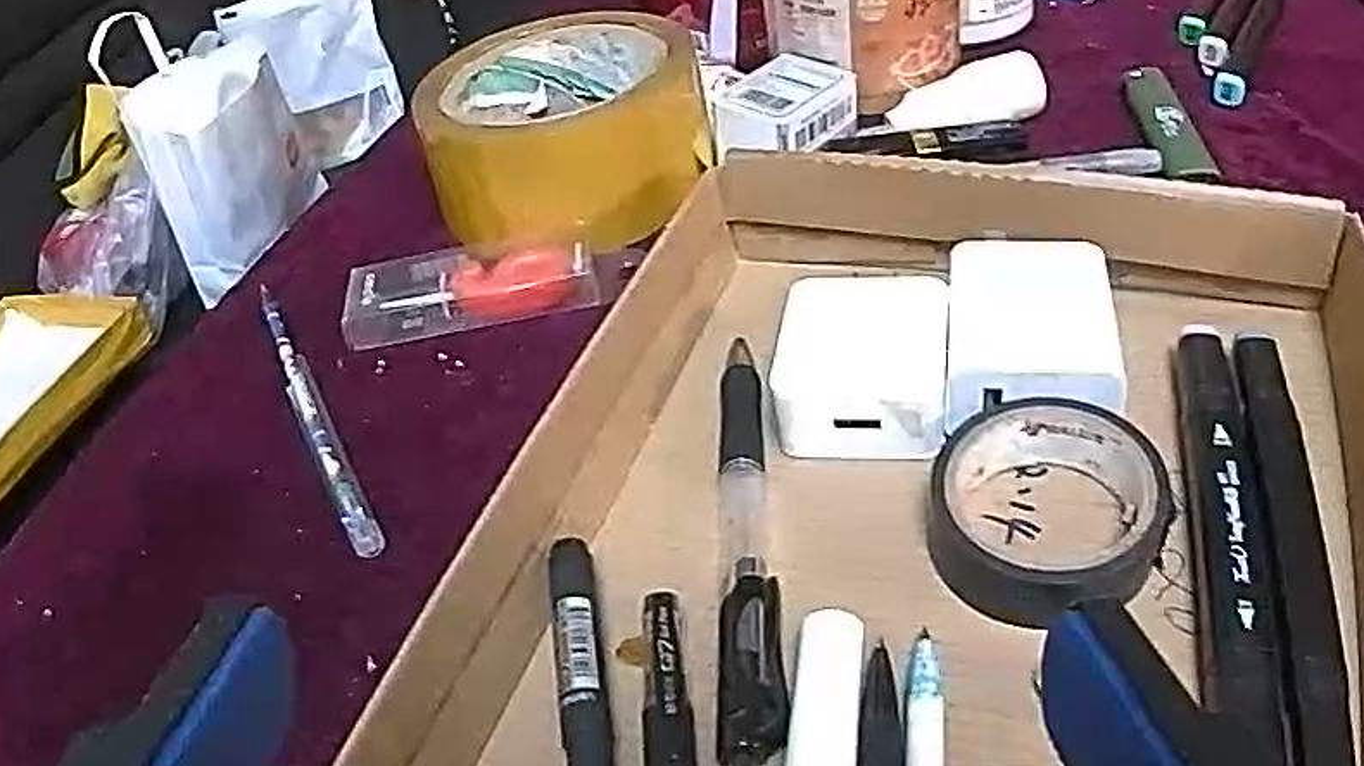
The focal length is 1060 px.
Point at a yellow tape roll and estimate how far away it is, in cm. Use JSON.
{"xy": [565, 130], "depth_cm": 35.5}
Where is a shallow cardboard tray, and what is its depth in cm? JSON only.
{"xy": [1019, 204], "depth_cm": 31.0}
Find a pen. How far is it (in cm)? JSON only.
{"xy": [320, 425], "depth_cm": 31.4}
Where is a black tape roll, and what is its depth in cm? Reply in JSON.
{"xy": [1048, 513], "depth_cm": 25.1}
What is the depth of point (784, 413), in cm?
27.5
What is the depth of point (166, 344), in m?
0.920
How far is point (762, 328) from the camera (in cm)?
32.8
